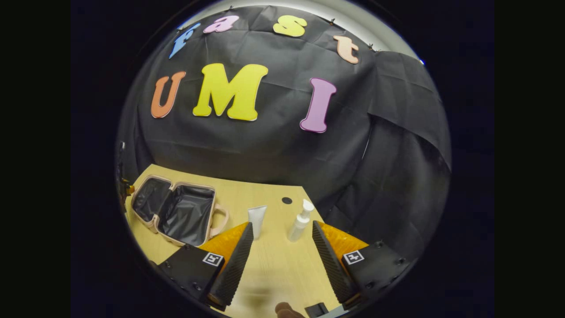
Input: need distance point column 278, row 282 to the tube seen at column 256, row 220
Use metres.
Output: 0.244 metres
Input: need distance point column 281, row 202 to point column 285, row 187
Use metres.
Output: 0.152 metres
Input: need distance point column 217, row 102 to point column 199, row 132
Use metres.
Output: 0.191 metres
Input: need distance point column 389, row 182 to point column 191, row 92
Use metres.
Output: 1.263 metres
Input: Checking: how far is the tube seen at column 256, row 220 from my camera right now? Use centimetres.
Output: 39.1 centimetres or so.
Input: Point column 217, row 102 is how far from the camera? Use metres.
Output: Looks like 0.571 metres.
